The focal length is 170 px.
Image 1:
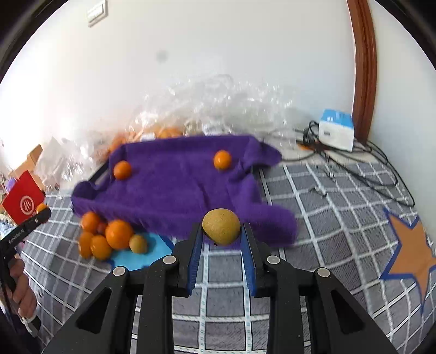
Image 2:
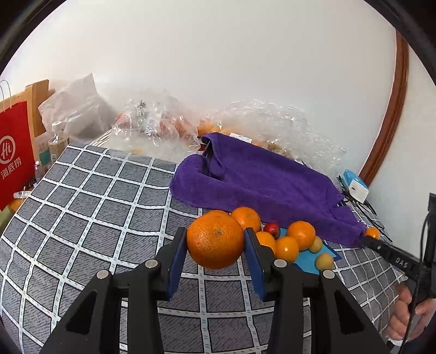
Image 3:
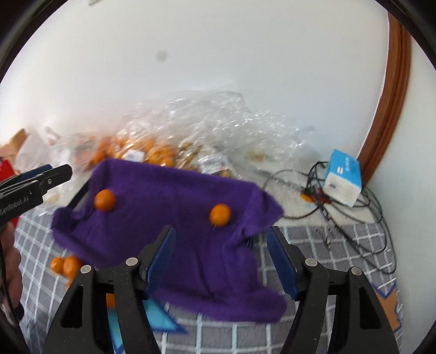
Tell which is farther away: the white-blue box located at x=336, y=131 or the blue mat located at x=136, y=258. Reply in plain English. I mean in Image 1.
The more distant is the white-blue box.

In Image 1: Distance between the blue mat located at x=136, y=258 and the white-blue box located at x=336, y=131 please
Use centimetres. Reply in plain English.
Straight line: 43.5 cm.

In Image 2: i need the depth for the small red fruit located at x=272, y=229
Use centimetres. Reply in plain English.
I'd estimate 19.6 cm.

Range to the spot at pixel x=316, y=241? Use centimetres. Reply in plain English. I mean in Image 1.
16.6 cm, roughly.

